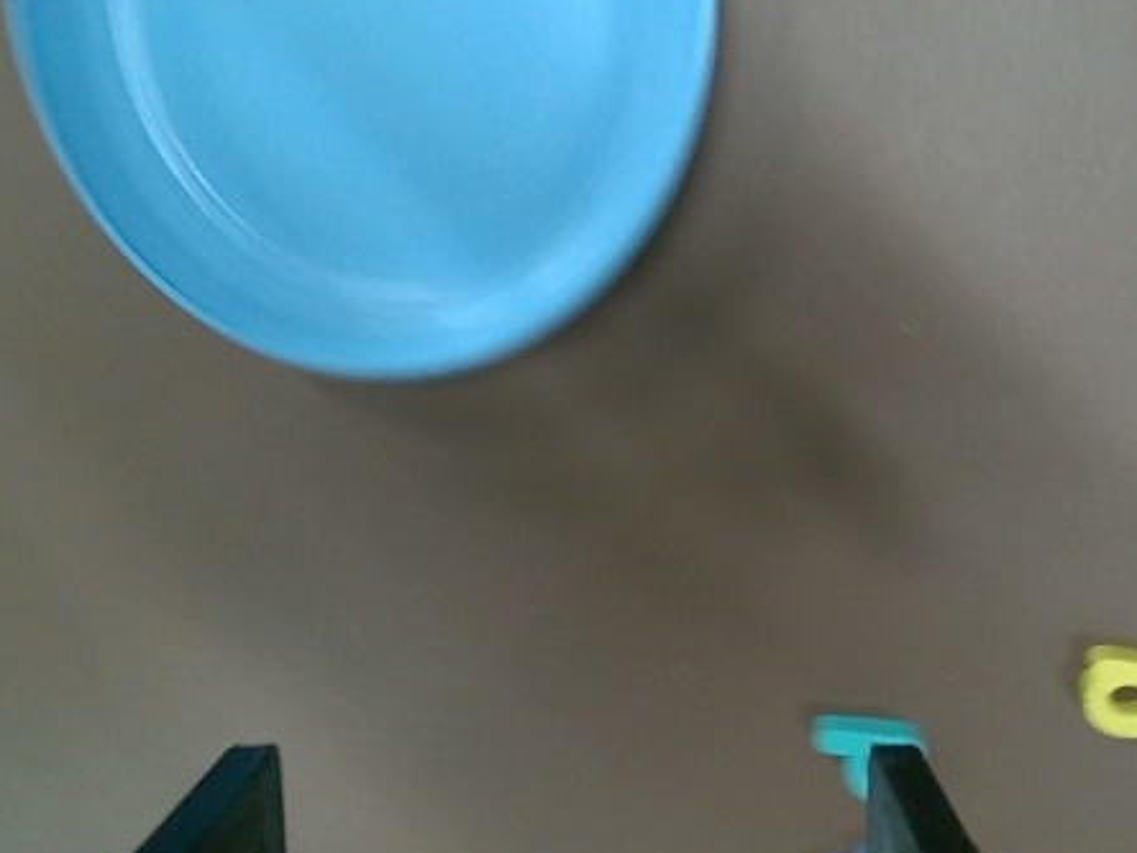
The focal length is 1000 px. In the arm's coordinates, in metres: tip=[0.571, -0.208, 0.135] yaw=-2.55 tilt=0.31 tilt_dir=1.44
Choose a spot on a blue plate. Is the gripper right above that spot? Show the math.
Blue plate: at (367, 26)
Spot straight below the gripper: (702, 452)
Gap right in the image: about -0.093 m
Gap up in the image: about 0.122 m
Image right, in the arm's axes = (cos(yaw), sin(yaw)) = (cos(-2.55), sin(-2.55)) = (-0.830, -0.558)
Image up, in the arm's axes = (-sin(yaw), cos(yaw)) = (0.558, -0.830)
Move = gap right * image right + gap up * image up = -0.093 * (-0.830, -0.558) + 0.122 * (0.558, -0.830) = (0.145, -0.049) m
Goal = tip + move = (0.571, -0.208) + (0.145, -0.049) = (0.716, -0.257) m
Length of the move = sqrt(0.145^2 + (-0.049)^2) = 0.153 m
Lined up (within 0.02 m)? 0.153 >= 0.02, so no
